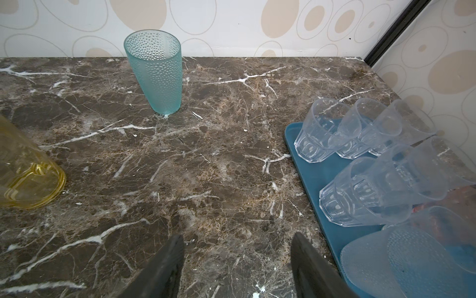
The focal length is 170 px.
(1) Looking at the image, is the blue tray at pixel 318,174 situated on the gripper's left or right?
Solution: Right.
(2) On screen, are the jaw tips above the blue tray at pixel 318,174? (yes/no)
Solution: No.
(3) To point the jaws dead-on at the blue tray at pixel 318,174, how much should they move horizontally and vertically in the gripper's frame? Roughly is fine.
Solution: 0.16m to the right, 0.10m down.
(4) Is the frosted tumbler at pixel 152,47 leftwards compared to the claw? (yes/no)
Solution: Yes.
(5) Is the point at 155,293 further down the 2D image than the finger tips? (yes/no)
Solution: Yes.
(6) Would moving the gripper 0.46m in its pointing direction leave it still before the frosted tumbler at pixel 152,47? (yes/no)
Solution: No.
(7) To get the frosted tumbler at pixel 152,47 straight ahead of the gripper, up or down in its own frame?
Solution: Up.
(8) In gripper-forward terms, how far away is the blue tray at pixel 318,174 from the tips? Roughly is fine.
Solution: 0.20m.
